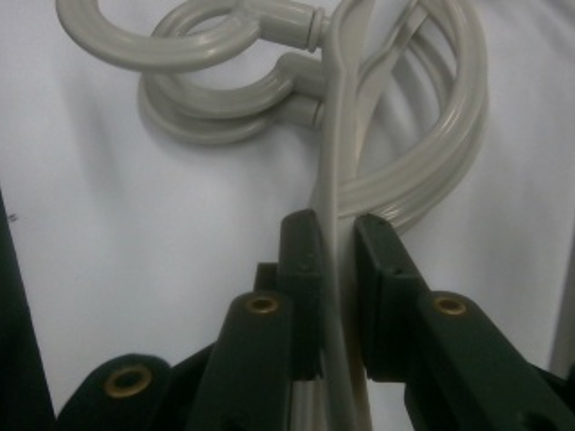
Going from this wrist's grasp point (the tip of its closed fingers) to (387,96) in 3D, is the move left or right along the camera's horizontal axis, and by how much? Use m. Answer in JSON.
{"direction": "right", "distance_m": 0.034}

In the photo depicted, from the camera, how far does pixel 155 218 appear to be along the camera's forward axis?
15.2 centimetres

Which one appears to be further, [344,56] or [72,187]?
[72,187]

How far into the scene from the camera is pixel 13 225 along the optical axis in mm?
148

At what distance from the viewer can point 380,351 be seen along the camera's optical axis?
77 millimetres

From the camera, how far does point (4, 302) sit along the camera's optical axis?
144 millimetres

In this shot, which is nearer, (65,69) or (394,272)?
(394,272)

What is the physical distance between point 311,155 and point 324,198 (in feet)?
0.215

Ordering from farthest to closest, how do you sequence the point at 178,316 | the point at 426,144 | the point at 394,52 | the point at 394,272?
the point at 394,52 > the point at 178,316 > the point at 426,144 > the point at 394,272

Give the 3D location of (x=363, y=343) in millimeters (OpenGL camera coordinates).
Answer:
(16, -27, -82)

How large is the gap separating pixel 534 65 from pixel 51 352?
0.799 ft

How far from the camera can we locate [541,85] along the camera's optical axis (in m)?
0.186

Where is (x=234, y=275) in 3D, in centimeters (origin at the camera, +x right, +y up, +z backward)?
(-2.0, -2.2, -14.6)

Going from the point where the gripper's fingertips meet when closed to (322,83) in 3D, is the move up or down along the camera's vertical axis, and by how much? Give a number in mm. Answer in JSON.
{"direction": "up", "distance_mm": 52}

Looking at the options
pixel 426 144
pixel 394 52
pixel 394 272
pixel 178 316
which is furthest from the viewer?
pixel 394 52

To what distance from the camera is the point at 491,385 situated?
0.050 metres

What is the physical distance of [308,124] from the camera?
0.515ft

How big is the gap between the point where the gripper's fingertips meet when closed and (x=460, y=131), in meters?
0.053

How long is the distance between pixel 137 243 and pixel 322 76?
91 millimetres

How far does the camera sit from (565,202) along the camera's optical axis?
165mm

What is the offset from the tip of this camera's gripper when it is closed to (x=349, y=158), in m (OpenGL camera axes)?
(0.007, 0.023, -0.002)

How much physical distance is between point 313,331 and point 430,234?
0.099 m

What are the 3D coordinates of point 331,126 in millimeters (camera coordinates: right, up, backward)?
(13, 26, -113)

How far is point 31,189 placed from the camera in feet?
0.502

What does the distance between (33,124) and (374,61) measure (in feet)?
0.473

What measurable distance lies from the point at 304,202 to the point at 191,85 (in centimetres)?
6.2

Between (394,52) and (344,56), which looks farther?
(394,52)
